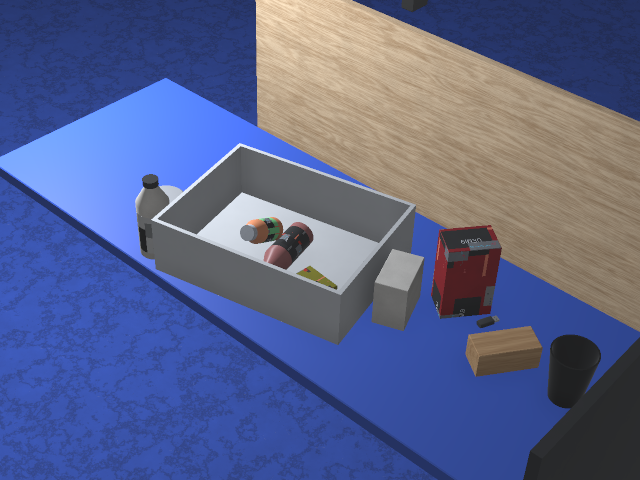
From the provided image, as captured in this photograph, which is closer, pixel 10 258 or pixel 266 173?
pixel 266 173

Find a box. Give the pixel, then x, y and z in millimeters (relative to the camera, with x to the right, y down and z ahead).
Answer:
(397,289), at (136, 87, 1824)

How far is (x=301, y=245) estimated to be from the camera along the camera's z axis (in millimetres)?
2000

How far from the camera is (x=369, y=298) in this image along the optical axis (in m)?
1.917

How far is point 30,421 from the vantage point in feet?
8.317

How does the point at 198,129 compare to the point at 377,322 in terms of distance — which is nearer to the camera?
the point at 377,322

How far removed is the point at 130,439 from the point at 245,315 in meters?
0.760

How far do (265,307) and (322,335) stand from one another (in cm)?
12.0

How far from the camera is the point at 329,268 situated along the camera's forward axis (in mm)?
2006

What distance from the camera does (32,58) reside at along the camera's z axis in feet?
12.833

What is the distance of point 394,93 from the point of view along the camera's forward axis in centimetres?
250.8

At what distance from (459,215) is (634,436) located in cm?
84.0

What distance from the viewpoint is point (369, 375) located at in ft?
5.880

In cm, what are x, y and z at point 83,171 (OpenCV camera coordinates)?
(-51.0, -14.8, 223.9)

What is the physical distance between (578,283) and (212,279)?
91.8cm

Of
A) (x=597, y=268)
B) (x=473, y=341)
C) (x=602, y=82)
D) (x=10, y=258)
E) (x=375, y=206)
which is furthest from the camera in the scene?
(x=602, y=82)

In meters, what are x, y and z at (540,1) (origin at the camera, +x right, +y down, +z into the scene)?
(0.935, -1.011, 4.401)

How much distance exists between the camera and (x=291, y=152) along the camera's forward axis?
2.316m
